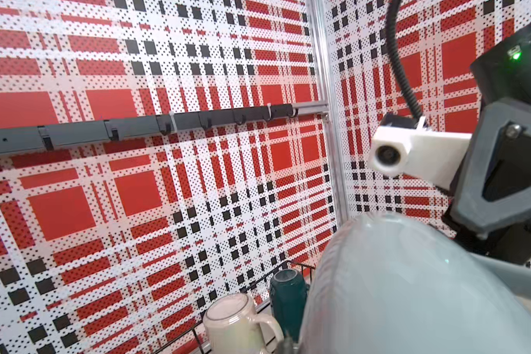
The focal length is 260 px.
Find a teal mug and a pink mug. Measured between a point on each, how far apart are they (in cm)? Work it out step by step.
Teal mug: pixel (287, 294), depth: about 49.2 cm
Pink mug: pixel (236, 347), depth: about 41.7 cm
Difference in the image plane: about 9.4 cm
Depth difference = 49.2 - 41.7 = 7.5 cm
Straight-line distance = sqrt(difference in the image plane^2 + depth difference^2) = sqrt(9.4^2 + 7.5^2) = 12.0 cm
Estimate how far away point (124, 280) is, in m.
0.510
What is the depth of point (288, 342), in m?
0.090
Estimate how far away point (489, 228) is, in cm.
12.3
